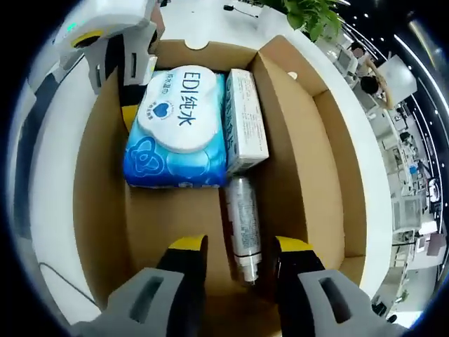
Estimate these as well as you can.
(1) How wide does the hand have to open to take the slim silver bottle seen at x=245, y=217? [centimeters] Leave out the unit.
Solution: 2.6
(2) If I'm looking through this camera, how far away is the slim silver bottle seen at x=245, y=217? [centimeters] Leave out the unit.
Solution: 13.7
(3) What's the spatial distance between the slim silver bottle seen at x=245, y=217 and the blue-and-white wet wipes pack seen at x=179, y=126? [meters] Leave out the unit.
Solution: 0.101
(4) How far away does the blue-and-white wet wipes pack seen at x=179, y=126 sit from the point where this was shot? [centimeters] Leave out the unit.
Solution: 11.0
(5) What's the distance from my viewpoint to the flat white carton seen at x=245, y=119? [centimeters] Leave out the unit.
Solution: 12.8
